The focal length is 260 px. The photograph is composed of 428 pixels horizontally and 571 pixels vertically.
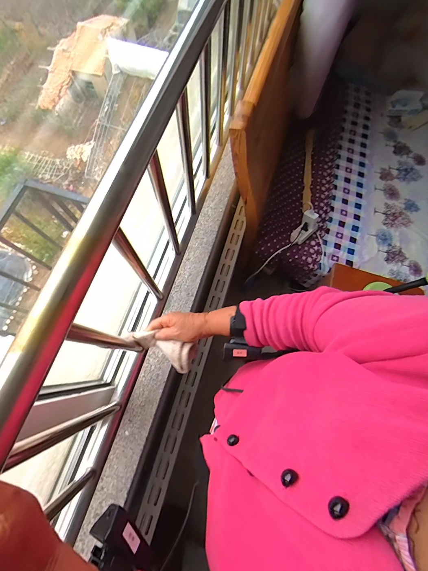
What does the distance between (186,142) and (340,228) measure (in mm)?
889

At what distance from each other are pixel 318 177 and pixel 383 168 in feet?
1.051

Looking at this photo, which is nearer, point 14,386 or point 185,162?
point 14,386

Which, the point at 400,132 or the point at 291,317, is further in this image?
the point at 400,132

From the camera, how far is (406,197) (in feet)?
3.876

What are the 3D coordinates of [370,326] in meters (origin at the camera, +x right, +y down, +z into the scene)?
(0.162, 0.042, 0.269)

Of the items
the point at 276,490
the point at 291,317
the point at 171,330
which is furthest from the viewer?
the point at 171,330

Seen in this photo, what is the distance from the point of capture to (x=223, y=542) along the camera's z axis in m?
0.243

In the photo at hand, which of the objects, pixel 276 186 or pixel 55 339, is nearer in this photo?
pixel 55 339

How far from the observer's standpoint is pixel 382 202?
1161mm

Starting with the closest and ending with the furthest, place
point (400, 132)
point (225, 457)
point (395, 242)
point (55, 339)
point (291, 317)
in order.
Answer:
point (55, 339)
point (225, 457)
point (291, 317)
point (395, 242)
point (400, 132)

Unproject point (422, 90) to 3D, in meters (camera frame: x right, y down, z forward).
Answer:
(0.981, -0.916, 1.219)

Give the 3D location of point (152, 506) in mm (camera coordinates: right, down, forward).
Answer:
(-188, 671, 790)

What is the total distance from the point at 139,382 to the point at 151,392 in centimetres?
4.0

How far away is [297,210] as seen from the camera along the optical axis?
1.133 metres

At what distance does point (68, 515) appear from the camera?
0.462m

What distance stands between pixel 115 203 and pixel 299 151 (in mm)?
1212

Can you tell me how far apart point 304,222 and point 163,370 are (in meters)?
0.784

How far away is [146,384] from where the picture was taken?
0.678 metres

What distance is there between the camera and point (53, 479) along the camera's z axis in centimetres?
62.5

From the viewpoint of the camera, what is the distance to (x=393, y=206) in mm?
1164

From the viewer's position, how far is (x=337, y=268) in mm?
1016

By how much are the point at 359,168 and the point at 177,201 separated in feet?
3.154
